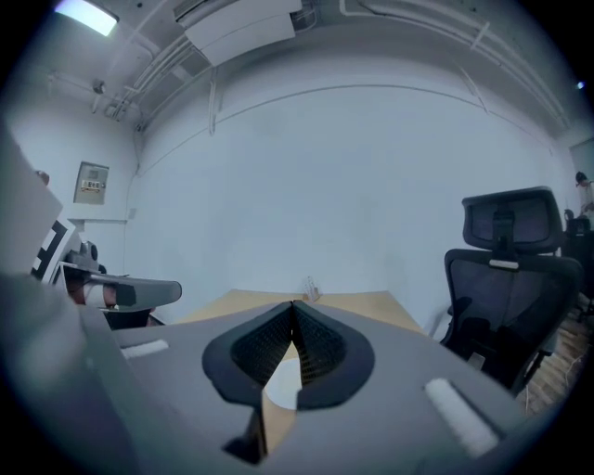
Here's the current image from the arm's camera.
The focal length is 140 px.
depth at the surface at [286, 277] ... 68.0 centimeters
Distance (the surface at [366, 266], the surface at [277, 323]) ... 61.2 centimeters
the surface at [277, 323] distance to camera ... 8.4 centimeters
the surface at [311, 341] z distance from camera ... 7.9 centimeters
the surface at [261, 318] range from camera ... 7.6 centimeters
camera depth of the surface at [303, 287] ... 66.8 centimeters
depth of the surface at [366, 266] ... 59.5 centimeters
